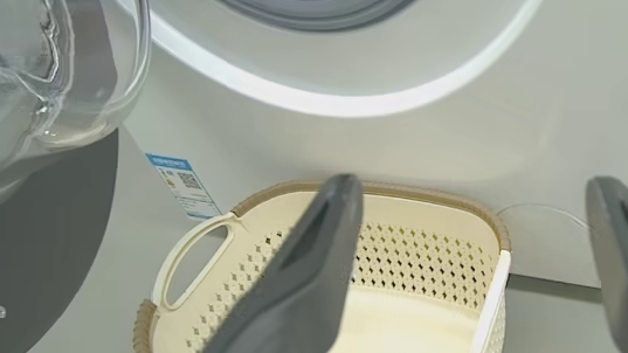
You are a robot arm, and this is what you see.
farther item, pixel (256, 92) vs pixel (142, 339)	Pixel (256, 92).
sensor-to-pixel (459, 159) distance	47.9 cm.
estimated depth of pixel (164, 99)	61.4 cm.
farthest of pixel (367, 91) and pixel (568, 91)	Pixel (367, 91).
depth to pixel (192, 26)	55.1 cm.
